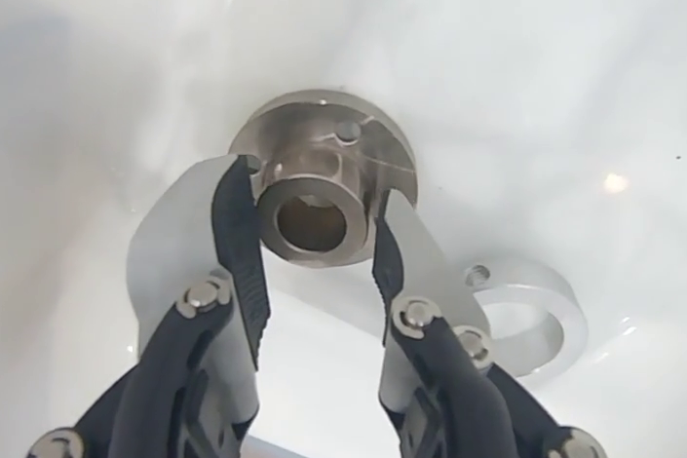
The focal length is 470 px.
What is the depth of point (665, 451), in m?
0.187
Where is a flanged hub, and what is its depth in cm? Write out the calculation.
Location: (322, 155)
Edge pixels: (260, 202), (408, 144)
Apparent size = sqrt((408 - 260)^2 + (202 - 144)^2) = 159 px
Real size ≈ 4.3 cm
Distance = focal length * real size / apparent size = 470 * 4.3 / 159 = 12.7 cm
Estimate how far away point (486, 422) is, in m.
0.072
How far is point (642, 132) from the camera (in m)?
0.121
